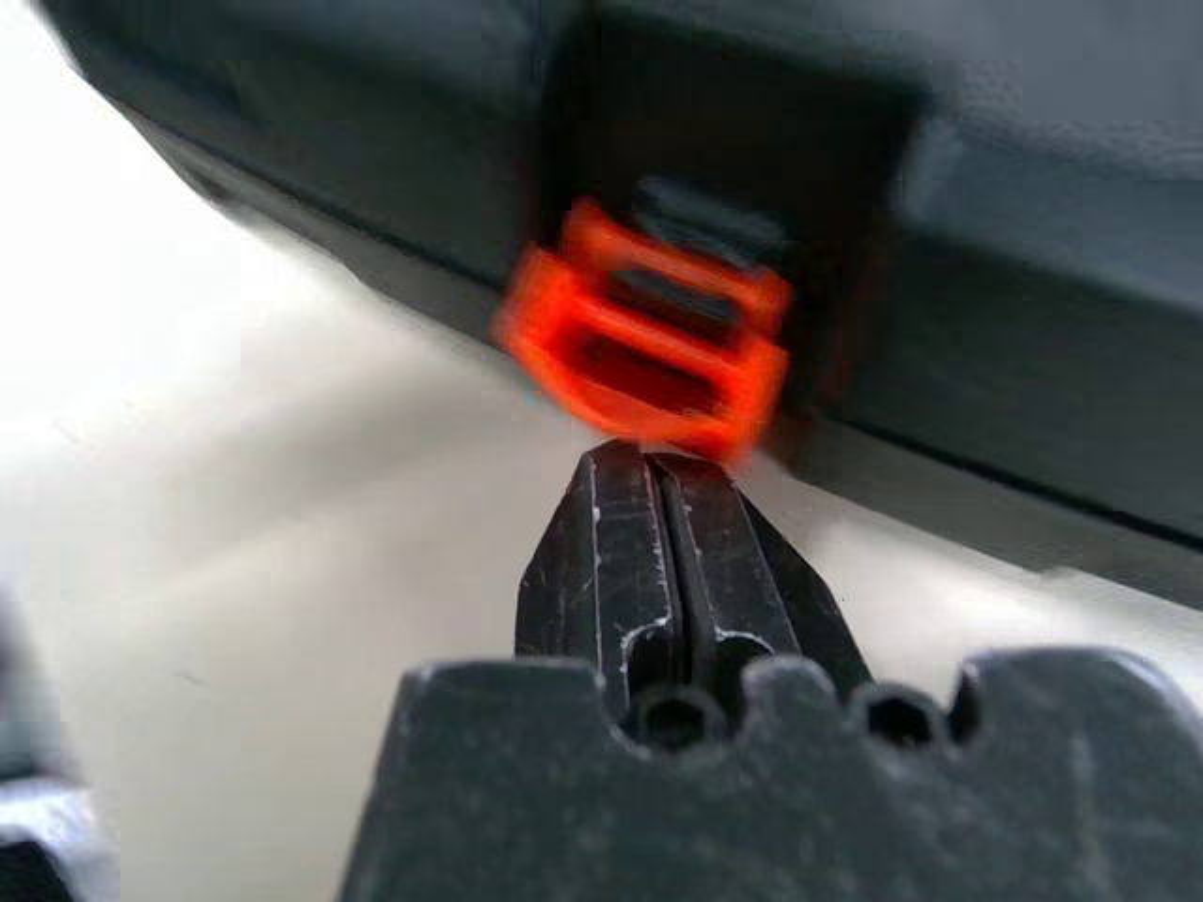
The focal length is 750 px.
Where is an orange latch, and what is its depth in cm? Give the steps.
Location: (615, 339)
Opposite edges: (610, 430), (680, 250)
Size in the image = sqrt((680 - 610)**2 + (430 - 250)**2) = 193 px
Actual size ~ 2.1 cm
Distance = focal length * actual size / size in the image = 750 * 2.1 / 193 = 8.2 cm
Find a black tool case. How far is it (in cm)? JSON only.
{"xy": [963, 145], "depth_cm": 5.8}
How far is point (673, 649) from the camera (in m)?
0.063
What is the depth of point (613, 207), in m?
0.074
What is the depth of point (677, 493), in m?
0.077
